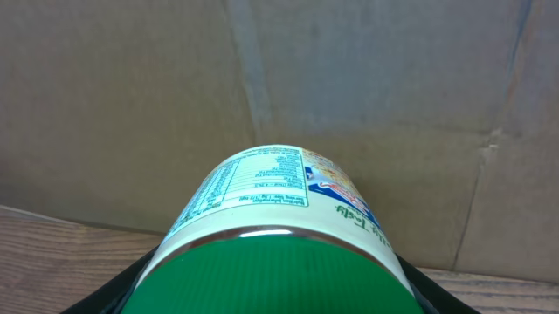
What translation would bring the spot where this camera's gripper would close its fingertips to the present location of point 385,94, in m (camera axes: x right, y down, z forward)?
(0.063, -0.070, 0.068)

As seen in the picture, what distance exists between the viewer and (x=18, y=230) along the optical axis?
0.362 m

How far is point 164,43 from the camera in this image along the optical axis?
0.182m

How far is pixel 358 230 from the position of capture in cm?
6.9

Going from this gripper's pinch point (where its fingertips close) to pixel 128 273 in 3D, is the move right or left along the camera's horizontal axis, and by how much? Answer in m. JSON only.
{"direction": "left", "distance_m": 0.037}

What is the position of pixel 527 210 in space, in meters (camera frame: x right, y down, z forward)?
(0.161, 0.035, 0.180)

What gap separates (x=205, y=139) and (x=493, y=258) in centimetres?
23.5

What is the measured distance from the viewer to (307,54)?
0.161 m

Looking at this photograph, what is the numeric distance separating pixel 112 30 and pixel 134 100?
0.051 meters

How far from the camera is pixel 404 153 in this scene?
0.180 meters

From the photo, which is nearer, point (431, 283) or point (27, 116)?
point (431, 283)

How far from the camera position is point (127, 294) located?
6.2 centimetres

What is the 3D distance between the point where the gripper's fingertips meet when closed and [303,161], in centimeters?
3.4

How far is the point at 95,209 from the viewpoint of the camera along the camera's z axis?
1.094 feet

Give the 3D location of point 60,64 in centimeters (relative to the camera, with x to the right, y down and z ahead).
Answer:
(-16.8, -7.1, 21.8)

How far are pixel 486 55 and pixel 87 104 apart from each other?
0.278 m

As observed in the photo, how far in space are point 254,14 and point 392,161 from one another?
0.125 m

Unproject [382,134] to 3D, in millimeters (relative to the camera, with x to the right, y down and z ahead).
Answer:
(66, -13, 178)

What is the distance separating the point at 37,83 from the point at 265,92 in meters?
0.203

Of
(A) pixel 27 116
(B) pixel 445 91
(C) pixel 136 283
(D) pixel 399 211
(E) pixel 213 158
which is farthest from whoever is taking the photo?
(A) pixel 27 116

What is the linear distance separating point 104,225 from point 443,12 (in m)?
0.389

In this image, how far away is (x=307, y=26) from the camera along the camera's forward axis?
153 mm

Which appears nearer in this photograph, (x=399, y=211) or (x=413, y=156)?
(x=413, y=156)

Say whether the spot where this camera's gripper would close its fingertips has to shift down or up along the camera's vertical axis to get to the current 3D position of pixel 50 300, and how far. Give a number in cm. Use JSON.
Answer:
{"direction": "down", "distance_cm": 10.2}

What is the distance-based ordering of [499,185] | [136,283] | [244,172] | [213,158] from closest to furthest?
1. [136,283]
2. [244,172]
3. [499,185]
4. [213,158]

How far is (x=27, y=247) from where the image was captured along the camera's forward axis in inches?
13.06

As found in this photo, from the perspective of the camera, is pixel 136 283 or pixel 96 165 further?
pixel 96 165
